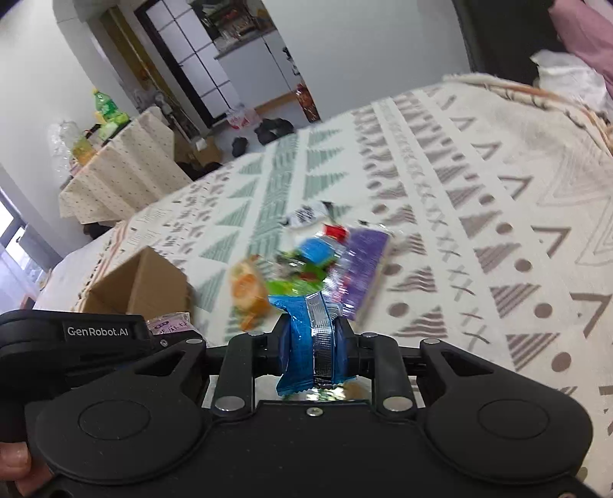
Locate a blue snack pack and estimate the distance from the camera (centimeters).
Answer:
(297, 345), 11.4 centimeters

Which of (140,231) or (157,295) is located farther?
(140,231)

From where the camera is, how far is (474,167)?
0.297 meters

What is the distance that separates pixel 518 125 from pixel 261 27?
2.820m

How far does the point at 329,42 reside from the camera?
114.3 cm

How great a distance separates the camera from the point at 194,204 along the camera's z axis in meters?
0.609

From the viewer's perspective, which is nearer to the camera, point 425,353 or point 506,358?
point 425,353

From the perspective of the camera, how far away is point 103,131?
77.5 cm

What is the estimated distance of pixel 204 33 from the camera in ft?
7.281

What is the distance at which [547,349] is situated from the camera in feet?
0.476

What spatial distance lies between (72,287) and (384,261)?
972mm

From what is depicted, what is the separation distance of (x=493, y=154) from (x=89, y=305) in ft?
1.908

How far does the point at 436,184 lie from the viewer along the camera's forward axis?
0.311 m

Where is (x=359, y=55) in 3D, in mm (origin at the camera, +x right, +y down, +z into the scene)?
(225, -989, 1186)

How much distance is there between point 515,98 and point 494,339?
0.394 metres

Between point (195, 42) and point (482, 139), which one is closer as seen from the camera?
point (482, 139)

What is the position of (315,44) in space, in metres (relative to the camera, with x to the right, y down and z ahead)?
(0.003, -1.035, 1.153)

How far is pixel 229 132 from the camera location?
252.2 centimetres
